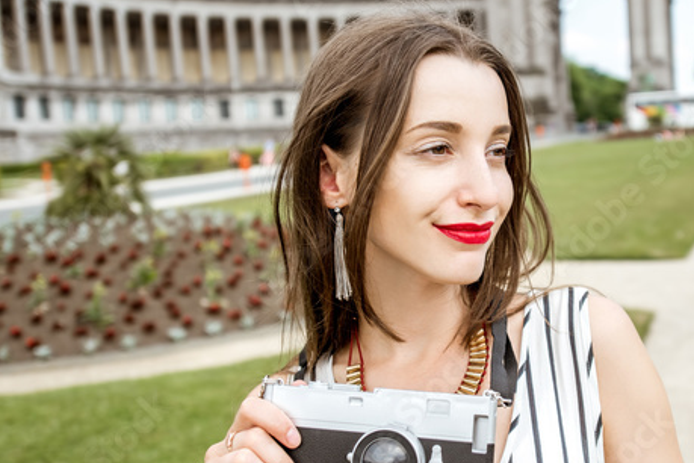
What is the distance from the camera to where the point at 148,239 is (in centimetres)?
1409

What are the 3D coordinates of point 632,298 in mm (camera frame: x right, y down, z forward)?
(3637, 858, 10180)

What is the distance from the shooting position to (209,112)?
7579 cm

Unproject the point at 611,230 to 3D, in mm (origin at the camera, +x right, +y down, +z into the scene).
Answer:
(4893, -15, 14841)

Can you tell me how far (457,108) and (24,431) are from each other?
6.85m

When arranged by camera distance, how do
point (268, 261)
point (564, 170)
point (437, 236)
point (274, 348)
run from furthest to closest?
1. point (564, 170)
2. point (268, 261)
3. point (274, 348)
4. point (437, 236)

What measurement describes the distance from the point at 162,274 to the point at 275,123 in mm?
66700

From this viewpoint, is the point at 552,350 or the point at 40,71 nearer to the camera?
the point at 552,350

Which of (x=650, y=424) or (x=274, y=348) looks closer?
(x=650, y=424)

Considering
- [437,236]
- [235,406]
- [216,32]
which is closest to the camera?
[437,236]

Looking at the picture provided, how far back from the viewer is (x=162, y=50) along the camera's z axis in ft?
263

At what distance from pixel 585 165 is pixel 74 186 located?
19987 millimetres

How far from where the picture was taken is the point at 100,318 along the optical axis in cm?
1098

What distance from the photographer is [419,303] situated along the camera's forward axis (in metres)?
1.97

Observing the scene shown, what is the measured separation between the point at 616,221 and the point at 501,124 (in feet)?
48.9

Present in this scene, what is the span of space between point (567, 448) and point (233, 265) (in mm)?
11694

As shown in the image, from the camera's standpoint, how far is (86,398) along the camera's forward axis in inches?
332

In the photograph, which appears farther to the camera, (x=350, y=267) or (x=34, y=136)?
(x=34, y=136)

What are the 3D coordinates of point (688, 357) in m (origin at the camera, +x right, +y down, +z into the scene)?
(3.36, 1.25, 7.80)

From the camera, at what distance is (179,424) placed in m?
7.36

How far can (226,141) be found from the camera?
247ft

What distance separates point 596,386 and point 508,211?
0.51 m

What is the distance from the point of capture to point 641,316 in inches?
356
